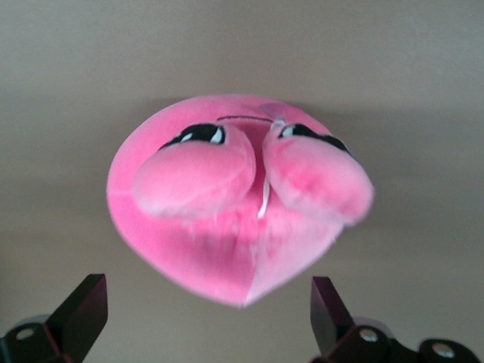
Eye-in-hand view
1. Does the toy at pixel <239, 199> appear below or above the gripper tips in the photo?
above
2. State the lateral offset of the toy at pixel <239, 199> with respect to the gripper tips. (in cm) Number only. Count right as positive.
+1.2
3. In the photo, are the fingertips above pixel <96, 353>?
yes
